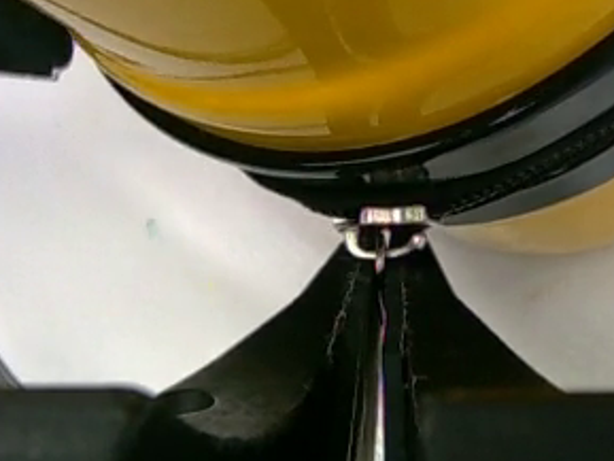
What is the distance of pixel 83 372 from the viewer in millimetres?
311

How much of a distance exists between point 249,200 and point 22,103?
12.6 cm

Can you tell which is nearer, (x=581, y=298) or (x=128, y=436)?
(x=128, y=436)

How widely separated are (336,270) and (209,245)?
0.18 m

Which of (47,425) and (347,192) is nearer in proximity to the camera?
(47,425)

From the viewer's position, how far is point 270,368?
0.09 meters

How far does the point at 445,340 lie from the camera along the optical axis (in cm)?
9.2

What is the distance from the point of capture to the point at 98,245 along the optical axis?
31.9cm

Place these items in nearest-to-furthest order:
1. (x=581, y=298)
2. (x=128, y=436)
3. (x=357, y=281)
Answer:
1. (x=128, y=436)
2. (x=357, y=281)
3. (x=581, y=298)

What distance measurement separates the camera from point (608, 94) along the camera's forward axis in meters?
0.11

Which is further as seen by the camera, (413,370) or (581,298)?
(581,298)

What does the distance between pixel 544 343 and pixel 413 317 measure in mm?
142

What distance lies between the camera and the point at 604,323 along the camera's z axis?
22.3 cm

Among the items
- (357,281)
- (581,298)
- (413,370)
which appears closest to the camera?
(413,370)

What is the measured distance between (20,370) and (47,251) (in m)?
0.04

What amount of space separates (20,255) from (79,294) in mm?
36

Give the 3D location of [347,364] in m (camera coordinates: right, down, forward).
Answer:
(0.004, 0.014, 0.089)

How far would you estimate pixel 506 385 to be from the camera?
79 mm

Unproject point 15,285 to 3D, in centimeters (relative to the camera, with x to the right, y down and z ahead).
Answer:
(-10.8, 2.0, 33.6)

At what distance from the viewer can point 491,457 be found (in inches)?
1.26

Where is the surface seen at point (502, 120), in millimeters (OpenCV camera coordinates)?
(27, -15, 114)

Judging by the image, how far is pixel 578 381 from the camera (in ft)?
0.73
